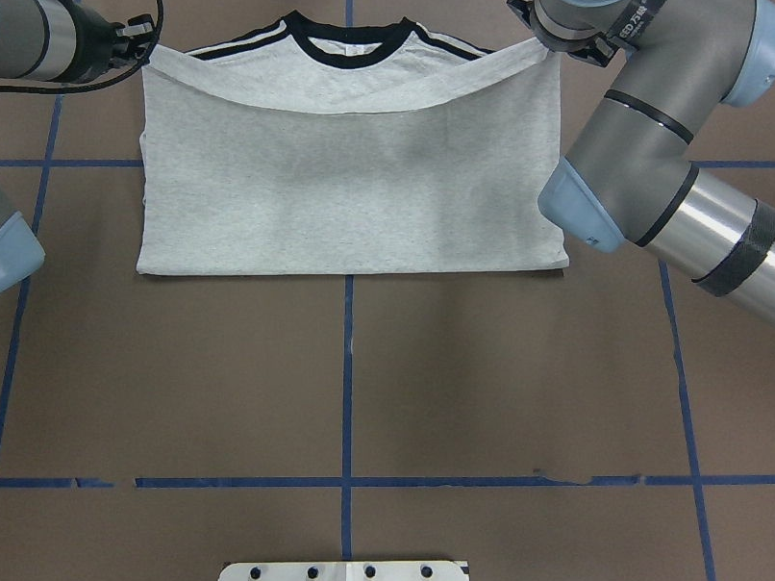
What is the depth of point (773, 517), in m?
0.753
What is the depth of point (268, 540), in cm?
73.4
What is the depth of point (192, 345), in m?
0.813
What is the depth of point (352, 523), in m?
0.741
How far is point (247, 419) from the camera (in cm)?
78.3
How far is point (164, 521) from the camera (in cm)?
74.0
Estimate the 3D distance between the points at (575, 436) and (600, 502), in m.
0.075
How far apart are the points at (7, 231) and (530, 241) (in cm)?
58.5
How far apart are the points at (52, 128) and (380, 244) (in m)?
0.474
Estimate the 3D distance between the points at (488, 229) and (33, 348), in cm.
57.8
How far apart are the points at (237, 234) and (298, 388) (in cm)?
21.0
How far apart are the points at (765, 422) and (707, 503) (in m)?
0.123
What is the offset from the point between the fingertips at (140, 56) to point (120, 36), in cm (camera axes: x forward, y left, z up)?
-11.4, -1.8, -1.2
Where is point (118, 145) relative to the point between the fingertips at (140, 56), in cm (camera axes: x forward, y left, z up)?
12.7, 7.2, -8.4
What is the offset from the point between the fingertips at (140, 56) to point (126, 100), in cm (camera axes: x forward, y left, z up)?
15.9, 7.3, -1.7
